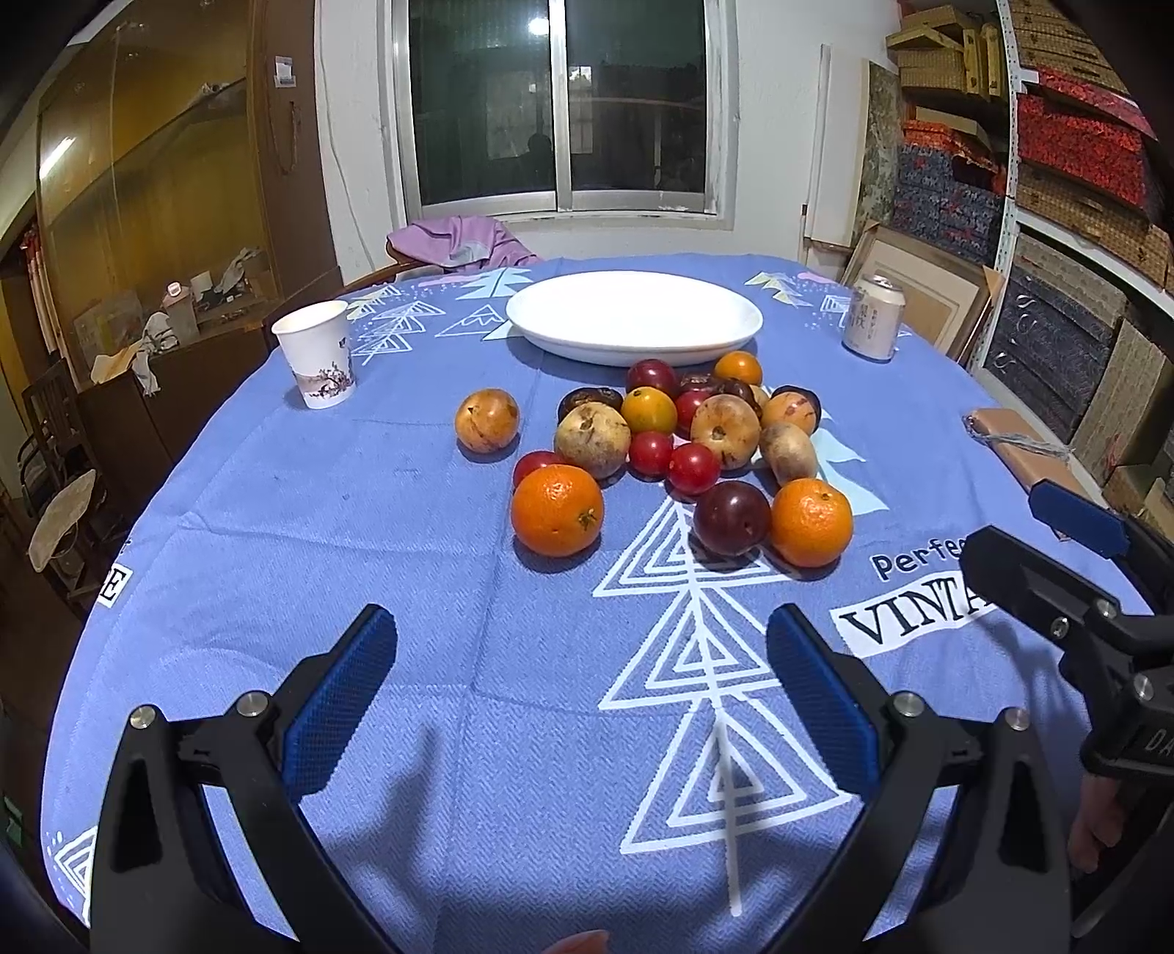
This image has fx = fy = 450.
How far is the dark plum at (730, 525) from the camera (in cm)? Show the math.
Real span ≈ 3.9 cm
Opposite edges: (727, 558), (735, 480)
Span in the image = √((735 - 727)² + (558 - 480)²) = 78 px
Depth = focal length · real span / span in the image = 450 · 3.9 / 78 = 22.5 cm
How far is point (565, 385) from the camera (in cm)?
36.5
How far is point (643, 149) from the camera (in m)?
1.263
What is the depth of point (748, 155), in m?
1.169
